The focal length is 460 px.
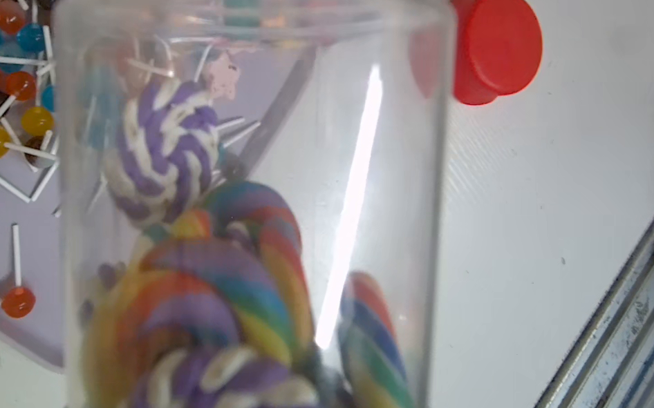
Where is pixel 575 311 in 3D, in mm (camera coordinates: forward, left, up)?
(401, -181, -72)

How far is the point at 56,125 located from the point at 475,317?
0.297 m

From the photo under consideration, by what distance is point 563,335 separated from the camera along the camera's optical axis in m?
0.396

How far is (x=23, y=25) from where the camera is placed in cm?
20.0

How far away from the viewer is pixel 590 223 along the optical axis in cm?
40.2

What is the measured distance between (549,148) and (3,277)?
1.216ft

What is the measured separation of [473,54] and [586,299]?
210mm

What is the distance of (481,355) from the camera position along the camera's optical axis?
14.25 inches

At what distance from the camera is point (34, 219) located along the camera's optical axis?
218 mm

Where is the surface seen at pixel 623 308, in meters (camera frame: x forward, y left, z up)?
(0.421, -0.225, -0.072)

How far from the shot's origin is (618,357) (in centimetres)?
42.1

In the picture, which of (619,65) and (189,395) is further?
(619,65)

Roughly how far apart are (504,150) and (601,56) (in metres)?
0.120

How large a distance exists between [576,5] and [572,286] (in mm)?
202

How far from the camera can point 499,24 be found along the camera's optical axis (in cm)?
31.2

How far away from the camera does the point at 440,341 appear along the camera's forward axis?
0.345 m

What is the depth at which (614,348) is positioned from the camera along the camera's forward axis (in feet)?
1.376

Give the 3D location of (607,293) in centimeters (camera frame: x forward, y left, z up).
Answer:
(41.7, -21.2, -6.1)

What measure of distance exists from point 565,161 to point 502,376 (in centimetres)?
15.5
